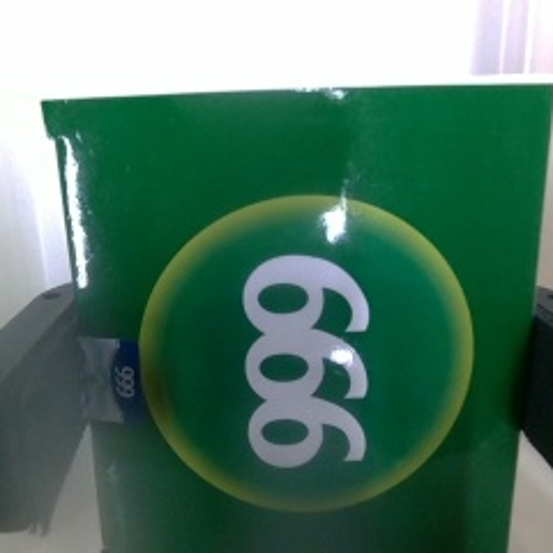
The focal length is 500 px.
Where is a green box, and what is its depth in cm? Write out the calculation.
Location: (305, 335)
Edges: (83, 324), (530, 315)
Apparent span = sqrt((530 - 83)^2 + (324 - 315)^2) = 447 px
Physical span ≈ 6.5 cm
Distance = focal length * physical span / apparent span = 500 * 6.5 / 447 = 7.3 cm
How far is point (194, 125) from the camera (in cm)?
6.4
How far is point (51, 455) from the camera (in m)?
0.07
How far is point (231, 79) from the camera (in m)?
0.16
